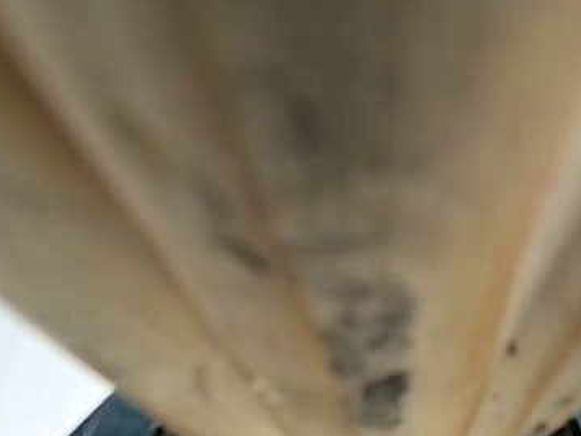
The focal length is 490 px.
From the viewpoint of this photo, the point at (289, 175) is 4.3 cm away.
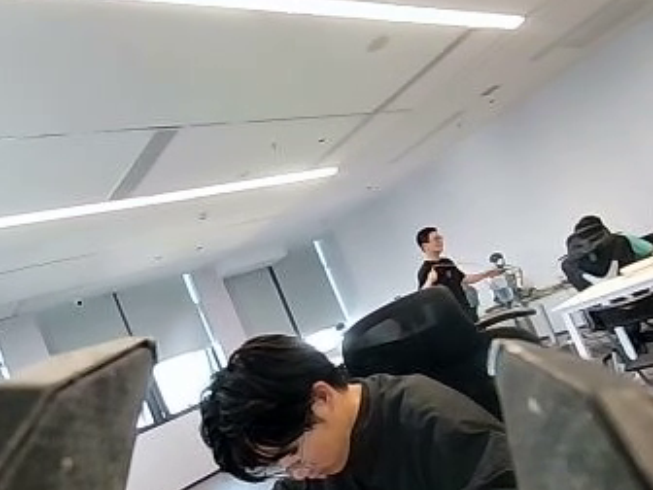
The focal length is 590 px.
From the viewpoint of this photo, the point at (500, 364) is 9.5 cm away.
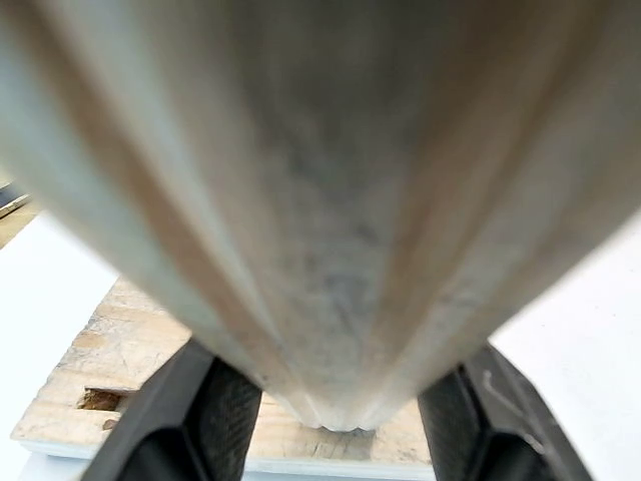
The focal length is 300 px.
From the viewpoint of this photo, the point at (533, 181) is 4.2 cm away.
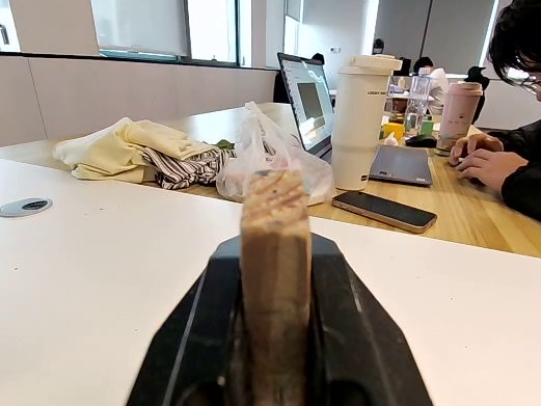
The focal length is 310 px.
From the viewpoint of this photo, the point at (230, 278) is 6.8 cm away.
